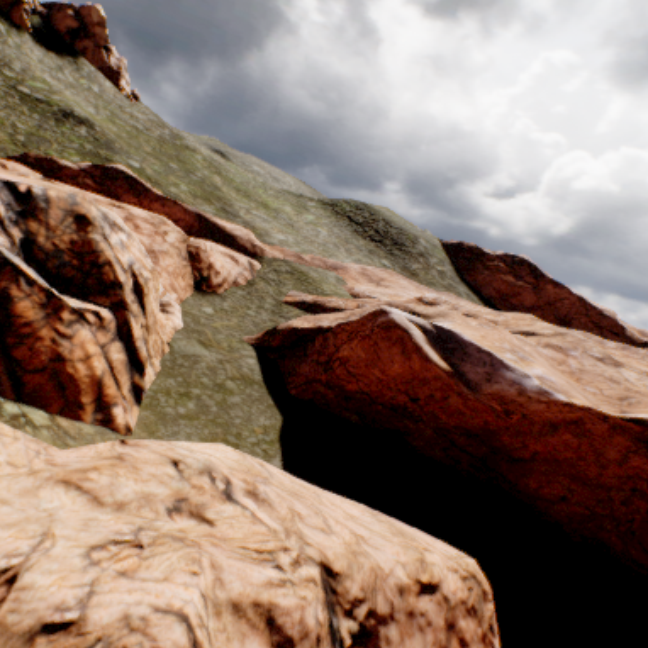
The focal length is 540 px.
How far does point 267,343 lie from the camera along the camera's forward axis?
2737 cm

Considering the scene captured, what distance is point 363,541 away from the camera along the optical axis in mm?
14226

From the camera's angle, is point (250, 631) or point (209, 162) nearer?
point (250, 631)

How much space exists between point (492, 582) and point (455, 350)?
28.3ft

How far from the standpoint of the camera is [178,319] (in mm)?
26330

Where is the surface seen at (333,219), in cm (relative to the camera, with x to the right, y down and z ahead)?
(89, -1249, 6439)

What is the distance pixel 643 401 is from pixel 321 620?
21.8 m

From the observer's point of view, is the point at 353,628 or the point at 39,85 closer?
the point at 353,628

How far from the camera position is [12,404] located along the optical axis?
47.5 feet

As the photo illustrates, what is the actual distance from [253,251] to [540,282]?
40802 mm

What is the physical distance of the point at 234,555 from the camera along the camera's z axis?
10932 mm

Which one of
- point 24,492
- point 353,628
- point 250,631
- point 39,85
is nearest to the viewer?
point 250,631

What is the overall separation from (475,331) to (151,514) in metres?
17.0

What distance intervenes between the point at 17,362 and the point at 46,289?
2339mm

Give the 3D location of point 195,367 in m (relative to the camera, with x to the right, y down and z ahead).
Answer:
(-5.64, 1.85, 23.31)

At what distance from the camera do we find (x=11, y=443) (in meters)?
12.3

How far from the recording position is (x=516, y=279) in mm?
67183

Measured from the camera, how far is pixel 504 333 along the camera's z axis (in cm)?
2601

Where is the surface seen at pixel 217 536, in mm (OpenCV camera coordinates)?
(-2263, 4452, 11379)

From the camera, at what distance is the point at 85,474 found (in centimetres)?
1171

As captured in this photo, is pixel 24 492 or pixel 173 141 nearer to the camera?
pixel 24 492

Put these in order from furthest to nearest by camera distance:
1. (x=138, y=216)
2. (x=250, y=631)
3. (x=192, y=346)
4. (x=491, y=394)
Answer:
1. (x=138, y=216)
2. (x=192, y=346)
3. (x=491, y=394)
4. (x=250, y=631)

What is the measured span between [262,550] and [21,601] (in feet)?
16.2
